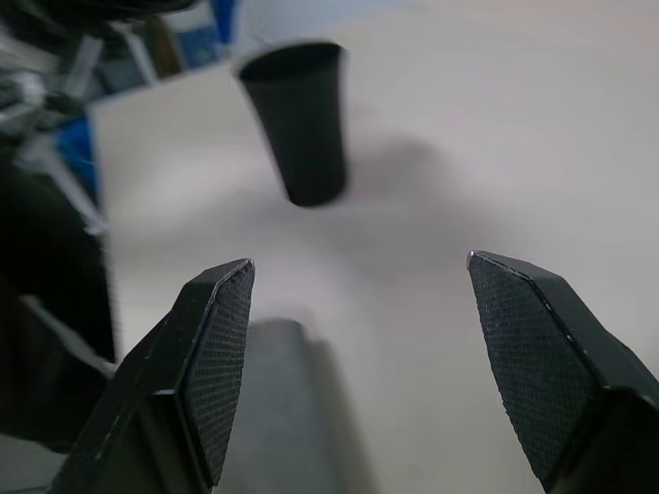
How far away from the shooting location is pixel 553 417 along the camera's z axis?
0.067m

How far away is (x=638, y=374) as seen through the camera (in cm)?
5.8

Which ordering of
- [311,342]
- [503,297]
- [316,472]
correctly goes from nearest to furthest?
[503,297] → [316,472] → [311,342]

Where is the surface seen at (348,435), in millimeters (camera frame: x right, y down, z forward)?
(13, 92, 200)

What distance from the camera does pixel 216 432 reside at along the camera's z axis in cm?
7.2

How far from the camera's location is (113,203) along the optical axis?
1.386 feet

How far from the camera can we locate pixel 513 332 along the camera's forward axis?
0.081 metres

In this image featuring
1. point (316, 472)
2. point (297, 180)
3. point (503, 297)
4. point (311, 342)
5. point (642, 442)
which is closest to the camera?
point (642, 442)

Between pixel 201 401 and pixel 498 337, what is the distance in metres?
0.062

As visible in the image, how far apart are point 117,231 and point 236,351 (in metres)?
0.347

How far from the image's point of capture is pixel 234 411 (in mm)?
82

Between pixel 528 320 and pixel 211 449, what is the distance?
60 mm

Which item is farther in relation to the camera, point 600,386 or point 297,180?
point 297,180

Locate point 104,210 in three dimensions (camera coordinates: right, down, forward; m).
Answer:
(-0.221, -0.039, 0.416)

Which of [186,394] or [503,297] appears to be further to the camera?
[503,297]

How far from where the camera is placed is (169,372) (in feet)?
0.198

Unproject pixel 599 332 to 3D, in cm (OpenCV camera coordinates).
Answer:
(4.4, 1.4, 6.5)

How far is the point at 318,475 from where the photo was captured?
176mm

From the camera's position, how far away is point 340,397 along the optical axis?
0.712 ft

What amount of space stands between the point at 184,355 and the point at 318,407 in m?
0.152
